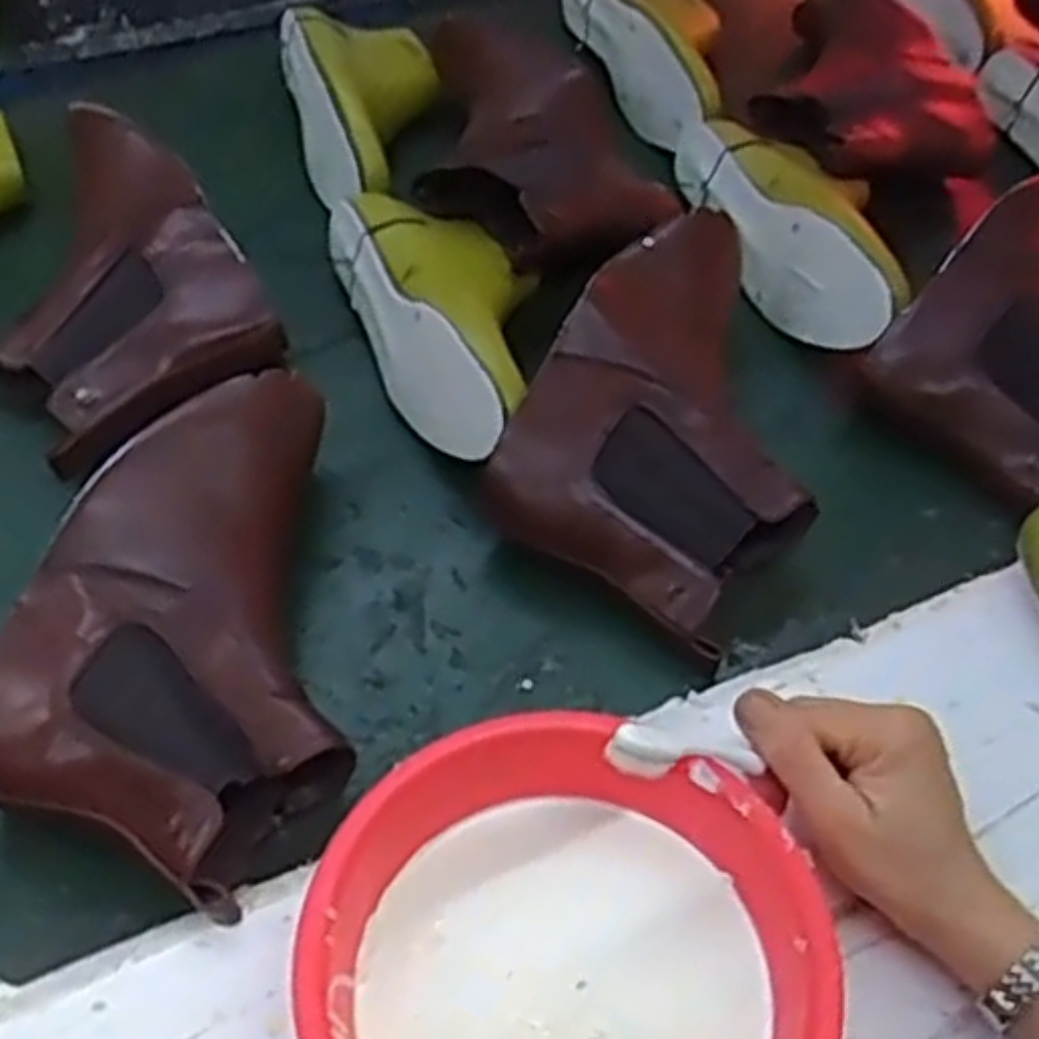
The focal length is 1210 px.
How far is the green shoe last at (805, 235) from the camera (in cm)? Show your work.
Edges: (721, 119), (863, 348)
Physical size ≈ 18.7 cm
Size in pixels = √((863 − 721)² + (348 − 119)²) = 269 px
Depth = focal length × physical size / size in pixels = 1210 × 18.7 / 269 = 84.1 cm
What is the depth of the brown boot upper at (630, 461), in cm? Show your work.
Edges: (726, 218), (525, 547)
Physical size ≈ 22.1 cm
Size in pixels = √((726 − 525)² + (547 − 218)²) = 386 px
Depth = focal length × physical size / size in pixels = 1210 × 22.1 / 386 = 69.3 cm
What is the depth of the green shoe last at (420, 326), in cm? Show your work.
Edges: (373, 192), (484, 461)
Physical size ≈ 17.9 cm
Size in pixels = √((484 − 373)² + (461 − 192)²) = 291 px
Depth = focal length × physical size / size in pixels = 1210 × 17.9 / 291 = 74.4 cm
